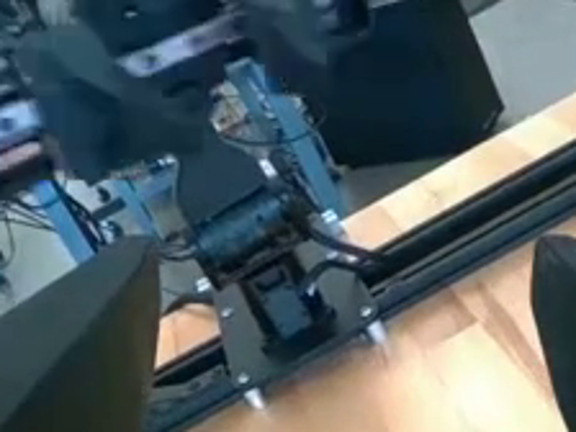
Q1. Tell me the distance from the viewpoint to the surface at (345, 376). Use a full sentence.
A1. The z-distance from the camera to the surface at (345, 376) is 63.1cm.

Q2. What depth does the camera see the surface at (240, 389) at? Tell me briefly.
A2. The depth of the surface at (240, 389) is 65.0cm.

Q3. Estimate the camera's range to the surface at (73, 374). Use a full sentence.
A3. The distance from the camera to the surface at (73, 374) is 7.3cm.

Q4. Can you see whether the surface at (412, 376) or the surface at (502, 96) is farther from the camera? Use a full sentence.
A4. When the surface at (412, 376) and the surface at (502, 96) are compared by camera distance, the farther is the surface at (502, 96).

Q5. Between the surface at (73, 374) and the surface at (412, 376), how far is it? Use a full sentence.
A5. Between the surface at (412, 376) and the surface at (73, 374), the distance is 54.4cm.

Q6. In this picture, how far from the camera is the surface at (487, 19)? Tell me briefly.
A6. Measured from the camera, the surface at (487, 19) is 361.5cm away.

